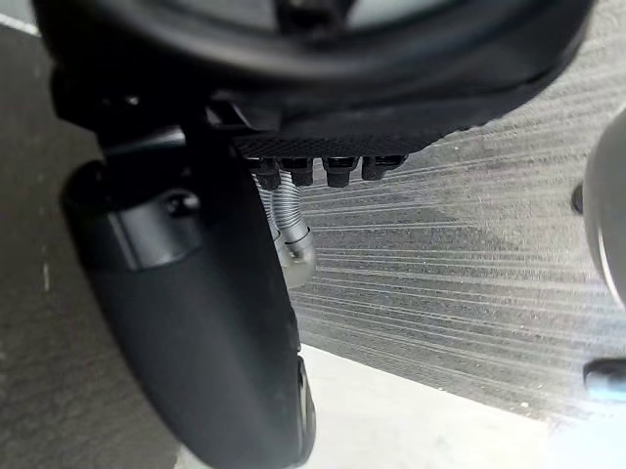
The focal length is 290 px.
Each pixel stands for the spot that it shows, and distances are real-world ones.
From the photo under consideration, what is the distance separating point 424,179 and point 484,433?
1.624 feet

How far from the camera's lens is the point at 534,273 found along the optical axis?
0.549 m

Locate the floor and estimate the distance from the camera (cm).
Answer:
(440, 273), 65.8 cm

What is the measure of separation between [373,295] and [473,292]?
239mm

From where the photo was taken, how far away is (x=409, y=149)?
0.077 m

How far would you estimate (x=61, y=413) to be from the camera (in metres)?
0.126

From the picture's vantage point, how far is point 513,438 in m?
0.495

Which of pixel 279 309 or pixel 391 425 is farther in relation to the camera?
pixel 391 425

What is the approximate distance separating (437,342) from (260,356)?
2.336 feet

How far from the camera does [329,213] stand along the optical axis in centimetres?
84.0

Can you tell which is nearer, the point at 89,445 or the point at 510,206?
the point at 89,445

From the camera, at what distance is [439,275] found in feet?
2.166

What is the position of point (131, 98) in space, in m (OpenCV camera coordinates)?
(-0.031, -0.024, 0.049)

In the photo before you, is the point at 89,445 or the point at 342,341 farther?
the point at 342,341

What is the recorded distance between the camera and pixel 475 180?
0.595 meters

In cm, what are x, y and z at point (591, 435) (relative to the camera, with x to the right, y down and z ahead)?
(49.1, 34.8, 51.2)

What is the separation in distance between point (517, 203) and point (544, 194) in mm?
42

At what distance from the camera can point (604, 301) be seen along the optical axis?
48.8cm
